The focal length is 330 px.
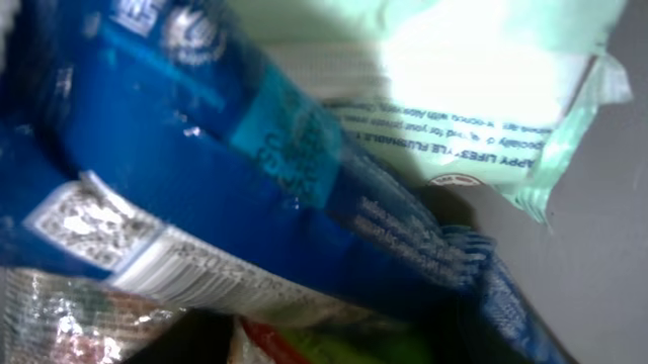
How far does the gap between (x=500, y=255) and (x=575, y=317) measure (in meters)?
0.035

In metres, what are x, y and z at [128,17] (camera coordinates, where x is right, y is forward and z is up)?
(-0.030, 0.049, 0.025)

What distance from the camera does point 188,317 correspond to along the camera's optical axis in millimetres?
73

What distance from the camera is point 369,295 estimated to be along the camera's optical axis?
7.5 centimetres

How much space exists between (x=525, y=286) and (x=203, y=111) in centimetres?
11.6

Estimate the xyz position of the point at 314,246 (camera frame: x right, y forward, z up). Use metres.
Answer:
(-0.002, 0.065, -0.012)

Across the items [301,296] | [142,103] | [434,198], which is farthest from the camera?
[434,198]

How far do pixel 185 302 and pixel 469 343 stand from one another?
59 millimetres

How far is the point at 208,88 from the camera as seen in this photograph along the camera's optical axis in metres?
0.053

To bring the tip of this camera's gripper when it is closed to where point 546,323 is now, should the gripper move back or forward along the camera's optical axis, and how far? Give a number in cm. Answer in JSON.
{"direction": "forward", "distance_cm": 1.8}

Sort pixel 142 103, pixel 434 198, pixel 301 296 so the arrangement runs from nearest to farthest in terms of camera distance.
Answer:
pixel 142 103 < pixel 301 296 < pixel 434 198

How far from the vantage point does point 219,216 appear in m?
0.056

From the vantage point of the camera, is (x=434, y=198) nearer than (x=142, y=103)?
No

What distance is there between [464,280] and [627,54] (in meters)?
0.082

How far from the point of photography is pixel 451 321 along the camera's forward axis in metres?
0.080

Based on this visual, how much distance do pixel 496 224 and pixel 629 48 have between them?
6.3 cm

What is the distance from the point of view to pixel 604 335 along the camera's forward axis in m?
0.112

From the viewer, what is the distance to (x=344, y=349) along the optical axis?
7.9 cm

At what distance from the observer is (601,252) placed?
10.7 cm

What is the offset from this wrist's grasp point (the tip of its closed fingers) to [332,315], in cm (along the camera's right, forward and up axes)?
(0.3, -1.9, 0.3)

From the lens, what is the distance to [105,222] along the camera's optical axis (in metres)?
0.052

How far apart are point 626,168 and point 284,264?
11.0cm

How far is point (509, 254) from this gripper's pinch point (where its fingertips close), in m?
0.065

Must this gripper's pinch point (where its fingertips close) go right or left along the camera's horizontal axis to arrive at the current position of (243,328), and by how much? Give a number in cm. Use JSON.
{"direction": "left", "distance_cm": 1.8}

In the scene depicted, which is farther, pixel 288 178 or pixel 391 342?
pixel 391 342

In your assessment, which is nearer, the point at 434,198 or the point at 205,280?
the point at 205,280

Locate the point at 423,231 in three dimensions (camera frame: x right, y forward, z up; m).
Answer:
(0.025, 0.083, -0.012)
